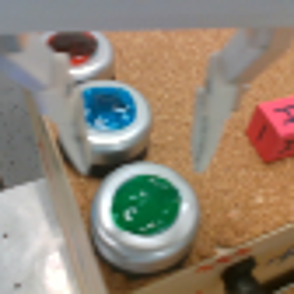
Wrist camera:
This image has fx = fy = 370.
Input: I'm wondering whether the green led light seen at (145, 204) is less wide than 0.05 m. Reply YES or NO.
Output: YES.
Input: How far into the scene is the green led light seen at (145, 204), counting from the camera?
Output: 0.217 m.
